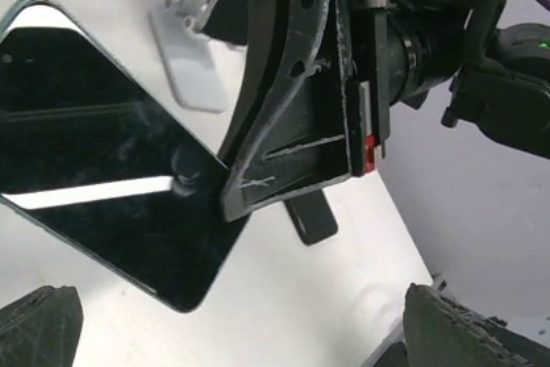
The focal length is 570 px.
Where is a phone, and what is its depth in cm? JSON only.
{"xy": [49, 128], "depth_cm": 21.2}
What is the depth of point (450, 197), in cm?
79.7
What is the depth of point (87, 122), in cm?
22.2
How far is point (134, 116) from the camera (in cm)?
23.7
